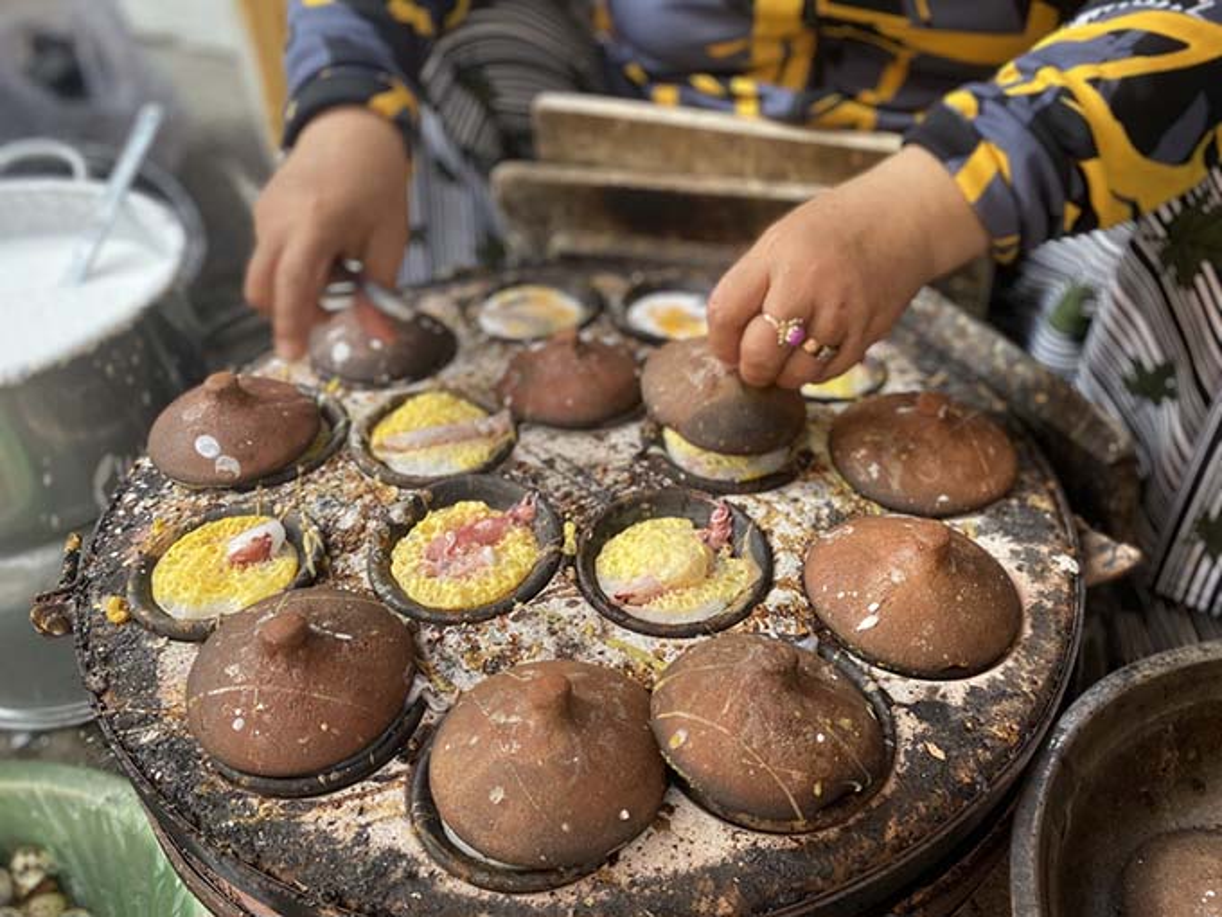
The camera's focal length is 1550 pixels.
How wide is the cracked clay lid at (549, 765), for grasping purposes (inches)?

roughly 3.7 inches

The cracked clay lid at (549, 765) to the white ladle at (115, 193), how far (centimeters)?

roughly 59.4 centimeters

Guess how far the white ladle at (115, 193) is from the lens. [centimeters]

104.2 centimeters or so.

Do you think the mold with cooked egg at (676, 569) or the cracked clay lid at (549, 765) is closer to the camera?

Pretty sure it's the cracked clay lid.

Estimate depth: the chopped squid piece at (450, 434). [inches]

Maybe 32.4 inches.

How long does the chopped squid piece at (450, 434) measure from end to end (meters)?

Around 0.072 meters, longest side.

